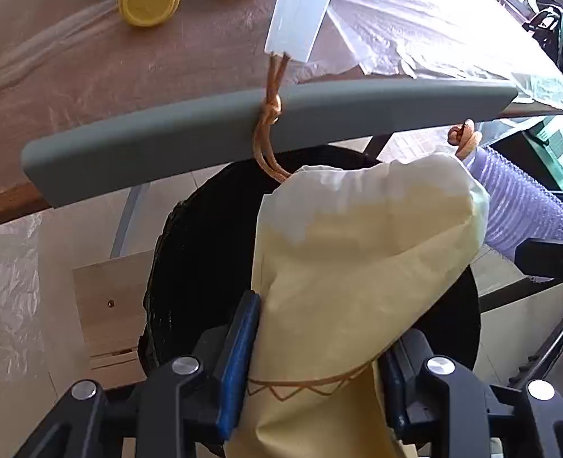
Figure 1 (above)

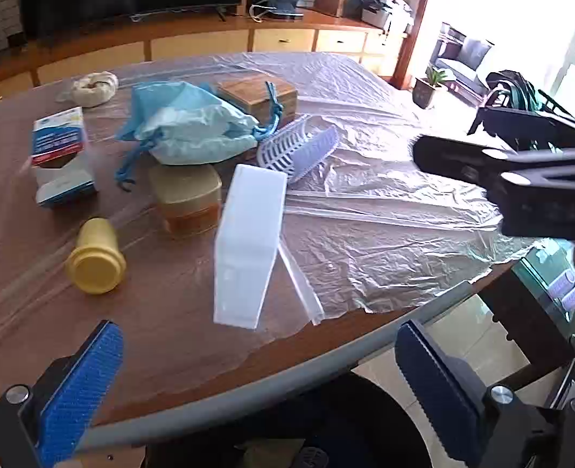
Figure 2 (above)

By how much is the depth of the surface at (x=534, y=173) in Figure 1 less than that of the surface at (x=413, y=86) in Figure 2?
196.0 cm
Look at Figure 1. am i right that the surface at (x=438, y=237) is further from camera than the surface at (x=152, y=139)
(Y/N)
N
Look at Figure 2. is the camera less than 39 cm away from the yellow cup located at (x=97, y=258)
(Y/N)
Y
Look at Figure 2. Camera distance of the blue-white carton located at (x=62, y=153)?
19.7 cm
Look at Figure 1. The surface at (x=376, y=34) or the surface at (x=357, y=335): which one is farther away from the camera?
The surface at (x=376, y=34)
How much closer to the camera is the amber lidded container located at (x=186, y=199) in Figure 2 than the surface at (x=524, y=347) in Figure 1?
67.5 cm
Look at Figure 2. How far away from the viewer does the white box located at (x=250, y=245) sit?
13.2 cm
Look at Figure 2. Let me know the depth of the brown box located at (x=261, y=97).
25.6 cm
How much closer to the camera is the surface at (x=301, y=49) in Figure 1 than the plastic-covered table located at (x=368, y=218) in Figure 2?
9.7 cm
